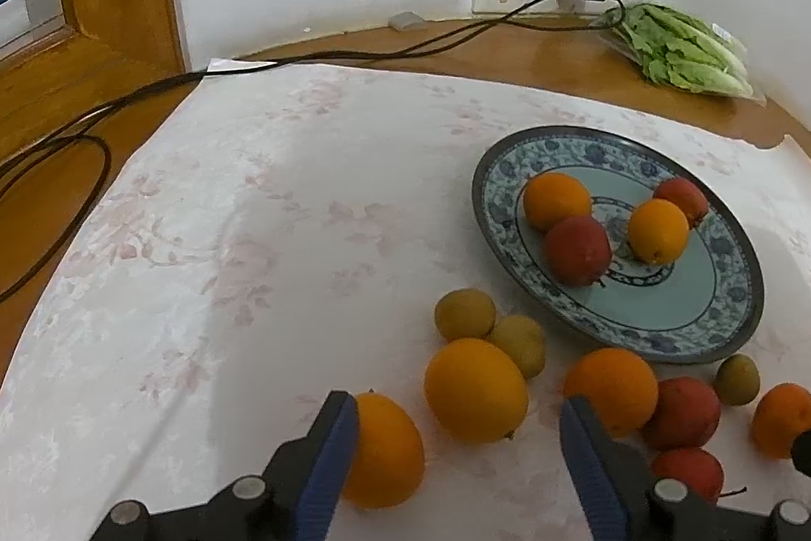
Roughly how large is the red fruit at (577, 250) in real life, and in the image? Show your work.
Real size ~ 3.1 cm
Edges: (567, 217), (588, 284)
Apparent size = sqrt((588 - 567)**2 + (284 - 217)**2) = 70 px
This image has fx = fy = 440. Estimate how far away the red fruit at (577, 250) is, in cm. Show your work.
Distance from the camera = focal length * real size / apparent size = 440 * 3.1 / 70 = 19.5 cm
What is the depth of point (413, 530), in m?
0.13
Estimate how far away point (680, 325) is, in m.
0.20
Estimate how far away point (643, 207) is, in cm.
21.2
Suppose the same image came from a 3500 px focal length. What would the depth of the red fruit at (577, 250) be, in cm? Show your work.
Distance from the camera = focal length * real size / apparent size = 3500 * 3.1 / 70 = 155.0 cm
